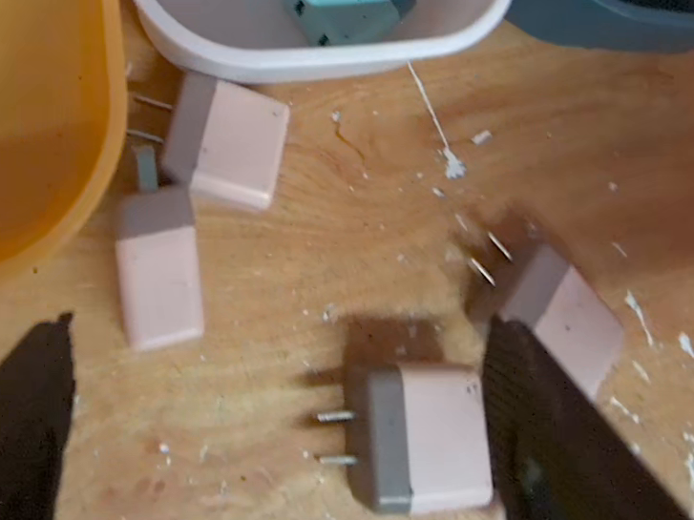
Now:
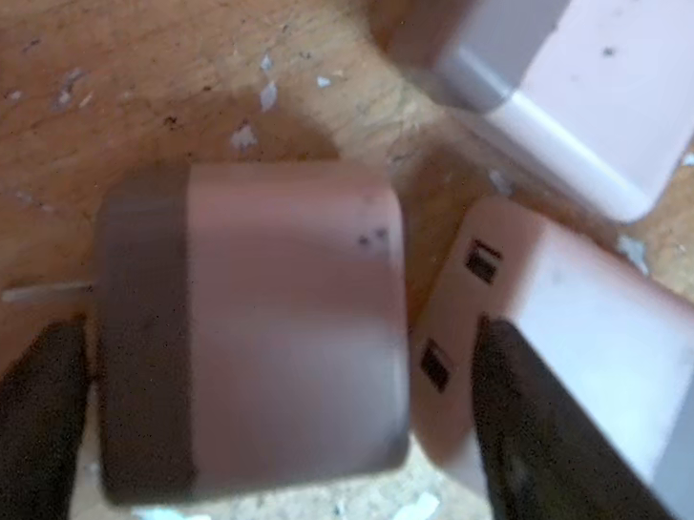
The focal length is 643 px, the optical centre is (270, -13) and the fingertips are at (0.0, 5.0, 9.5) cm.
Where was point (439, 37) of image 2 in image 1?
[492, 310]
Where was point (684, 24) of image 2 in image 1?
[599, 321]
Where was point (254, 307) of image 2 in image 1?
[429, 423]
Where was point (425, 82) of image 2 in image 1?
[483, 332]
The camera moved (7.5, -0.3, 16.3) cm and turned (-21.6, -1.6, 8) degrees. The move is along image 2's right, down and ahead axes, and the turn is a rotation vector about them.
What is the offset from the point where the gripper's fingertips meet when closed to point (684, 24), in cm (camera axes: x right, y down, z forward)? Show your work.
In image 1: (599, 321)
Lens distortion: small
Without the rotation = (599, 321) rotated by (21.6, 1.6, -8) degrees = (612, 12)
Shift in x = 612 − 684 = -72 px
Pixels from centre = 612 − 270 = 342 px
Depth = (focal length × move right − pixels from centre × move ahead) ÷ shift = (643 × 7.5 − 342 × 16.3) ÷ (-72) = (4822.5 − 5574.6) ÷ (-72) = -752.1 ÷ (-72) = 10.4 cm
Right of the camera = (x − centre x) × depth ÷ focal length = (684 − 270) × 10.4 ÷ 643 = 6.7 cm
Down from the camera = (y − centre y) × depth ÷ focal length = (24 − (-13)) × 10.4 ÷ 643 = 0.6 cm
From the fingertips = (right, down, depth) − fingertips = (6.7, 0.6, 10.4) − (0.0, 5.0, 9.5) = (6.7, -4.4, 0.9) cm
Would the fingertips close on that exact spot? no
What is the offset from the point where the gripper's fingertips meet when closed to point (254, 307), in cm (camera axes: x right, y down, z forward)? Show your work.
In image 1: (429, 423)
Lens distortion: small
Without the rotation = (429, 423) rotated by (21.6, 1.6, -8) degrees = (459, 110)
Shift in x = 459 − 254 = 205 px
Pixels from centre = 459 − 270 = 189 px
Depth = (focal length × move right − pixels from centre × move ahead) ÷ shift = (643 × 7.5 − 189 × 16.3) ÷ 205 = (4822.5 − 3080.7) ÷ 205 = 1741.8 ÷ 205 = 8.5 cm
Right of the camera ≈ -0.2 cm
Down from the camera ≈ 4.0 cm
From the fingertips = (right, down, depth) − fingertips = (-0.2, 4.0, 8.5) − (0.0, 5.0, 9.5) = (-0.2, -1.0, -1.0) cm
Would the fingertips close on that exact spot? maybe
